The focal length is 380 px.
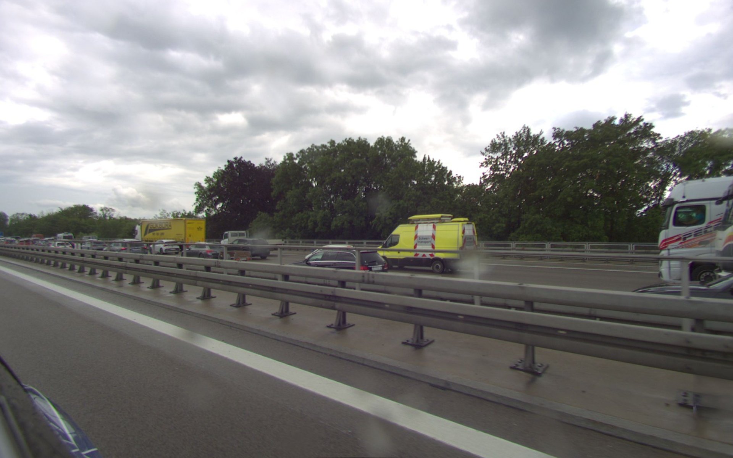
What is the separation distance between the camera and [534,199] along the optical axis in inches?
1655

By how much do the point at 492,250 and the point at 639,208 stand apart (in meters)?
44.9

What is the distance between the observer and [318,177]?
5307cm

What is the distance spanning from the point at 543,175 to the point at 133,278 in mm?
47131

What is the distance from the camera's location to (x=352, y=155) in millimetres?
54889

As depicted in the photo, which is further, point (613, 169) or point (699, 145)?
point (699, 145)

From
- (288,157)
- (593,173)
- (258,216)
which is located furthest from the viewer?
(258,216)

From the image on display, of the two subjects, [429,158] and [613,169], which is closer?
[613,169]

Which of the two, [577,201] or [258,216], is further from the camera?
[258,216]

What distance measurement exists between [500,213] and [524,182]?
582cm

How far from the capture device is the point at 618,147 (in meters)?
36.0

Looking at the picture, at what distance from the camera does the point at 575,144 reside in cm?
3736

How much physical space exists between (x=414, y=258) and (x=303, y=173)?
134 feet

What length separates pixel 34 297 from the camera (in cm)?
908

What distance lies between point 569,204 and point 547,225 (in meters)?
2.79

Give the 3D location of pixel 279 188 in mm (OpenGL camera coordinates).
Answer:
(-12996, 6038, -60947)

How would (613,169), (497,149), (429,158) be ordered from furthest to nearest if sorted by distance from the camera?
(497,149) → (429,158) → (613,169)

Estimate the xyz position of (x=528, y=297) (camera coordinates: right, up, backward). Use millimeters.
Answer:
(5430, -2175, -12299)

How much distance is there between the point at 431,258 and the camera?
64.7ft

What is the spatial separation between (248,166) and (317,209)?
88.7 ft

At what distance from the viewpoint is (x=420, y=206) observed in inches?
1673

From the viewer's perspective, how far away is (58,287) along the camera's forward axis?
10.5 m

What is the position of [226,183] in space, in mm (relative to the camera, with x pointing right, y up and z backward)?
(-26350, 8588, -74959)
